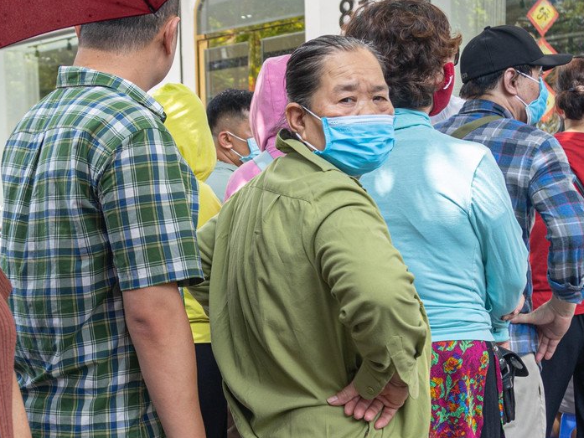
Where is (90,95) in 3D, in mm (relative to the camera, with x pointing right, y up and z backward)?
(-445, 273, -2316)

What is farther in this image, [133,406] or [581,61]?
[581,61]

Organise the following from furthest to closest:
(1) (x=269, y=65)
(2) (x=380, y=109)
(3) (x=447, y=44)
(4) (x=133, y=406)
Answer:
(1) (x=269, y=65)
(3) (x=447, y=44)
(2) (x=380, y=109)
(4) (x=133, y=406)

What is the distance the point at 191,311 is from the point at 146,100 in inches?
62.3

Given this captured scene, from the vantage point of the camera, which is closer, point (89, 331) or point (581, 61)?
point (89, 331)

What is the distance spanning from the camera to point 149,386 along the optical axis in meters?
2.23

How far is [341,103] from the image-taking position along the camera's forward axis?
105 inches

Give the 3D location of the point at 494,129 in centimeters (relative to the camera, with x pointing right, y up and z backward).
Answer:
(68, 30, -365)

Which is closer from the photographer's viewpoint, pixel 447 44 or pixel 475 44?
pixel 447 44

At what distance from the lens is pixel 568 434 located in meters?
5.06

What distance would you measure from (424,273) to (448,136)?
502mm

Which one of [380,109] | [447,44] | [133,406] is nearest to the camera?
[133,406]

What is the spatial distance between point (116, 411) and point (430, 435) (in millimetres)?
983

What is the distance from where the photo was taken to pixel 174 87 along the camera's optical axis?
14.4 feet

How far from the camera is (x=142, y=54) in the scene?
2445mm

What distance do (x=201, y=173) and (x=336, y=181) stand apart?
2.06 metres

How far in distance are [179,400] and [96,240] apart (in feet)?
1.27

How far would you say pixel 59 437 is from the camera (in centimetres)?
225

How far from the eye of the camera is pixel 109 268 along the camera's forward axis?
2277 mm

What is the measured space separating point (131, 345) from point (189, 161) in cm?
209

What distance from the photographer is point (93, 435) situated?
224 cm

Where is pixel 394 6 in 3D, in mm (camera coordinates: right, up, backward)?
(306, 644, -3272)

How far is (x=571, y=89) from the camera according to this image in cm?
438
